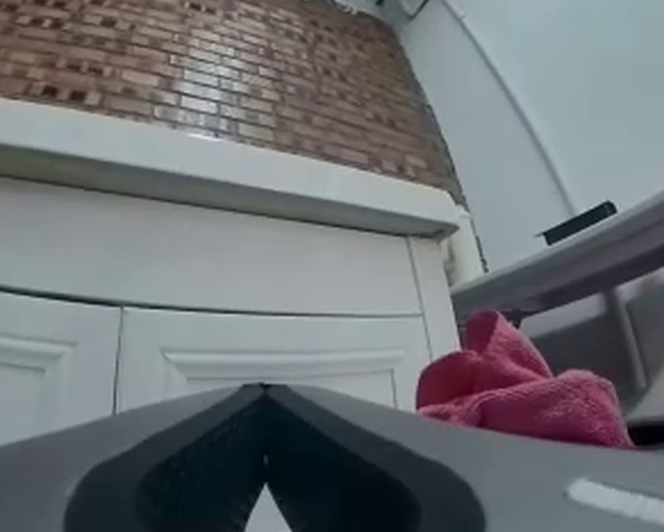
Pixel (x=399, y=1) from the cloth at (x=517, y=394), distance in inches? No need to be exact. Number only.
97
In the actual world, pixel (x=35, y=92) is how far from pixel (x=371, y=73) in inches? No need to be exact. Number only.
55
checking depth order, pixel (x=565, y=44) or the cloth at (x=517, y=394) nearer the camera?
cloth at (x=517, y=394)
What is the distance between the camera and pixel (x=399, y=1) in inches? No need to be exact. Number only.
72
Range to pixel (x=549, y=133) in inches? No need to be exact. Number only.
46
From the camera, how far is pixel (x=474, y=153) in inches? No need to be exact. Number only.
57
How far back from the lens is pixel (x=544, y=32) in inches? No need to be exact. Number only.
45
Say which is more distant from the camera: pixel (x=371, y=73) or pixel (x=35, y=92).
pixel (x=371, y=73)
